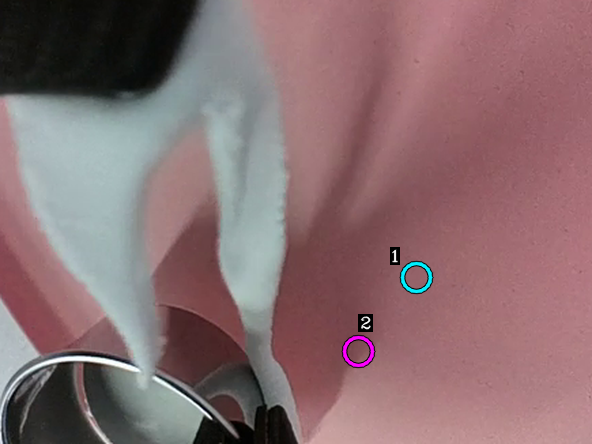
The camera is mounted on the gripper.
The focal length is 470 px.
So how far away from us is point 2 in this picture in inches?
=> 4.9 inches.
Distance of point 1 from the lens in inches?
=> 4.6 inches.
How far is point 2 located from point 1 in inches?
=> 1.0 inches.
